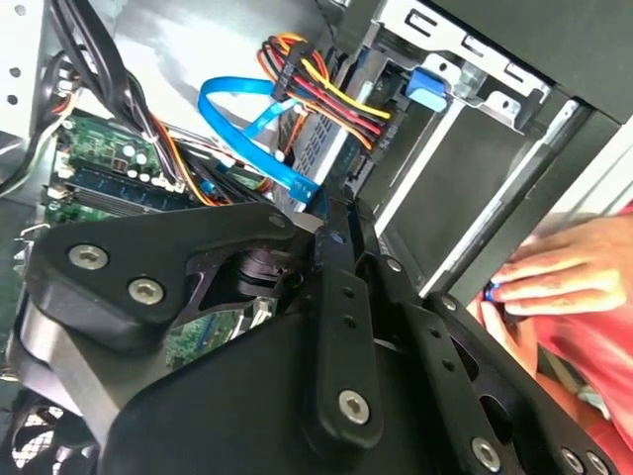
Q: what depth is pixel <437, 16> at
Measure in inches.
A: Around 5.4in.
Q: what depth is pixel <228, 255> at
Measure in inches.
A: Around 3.8in.
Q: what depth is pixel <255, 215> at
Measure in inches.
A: Around 4.3in.
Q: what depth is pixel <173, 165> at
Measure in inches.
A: Around 10.1in.
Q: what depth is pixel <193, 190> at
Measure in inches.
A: Around 10.6in.
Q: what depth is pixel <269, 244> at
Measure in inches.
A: Around 4.2in.
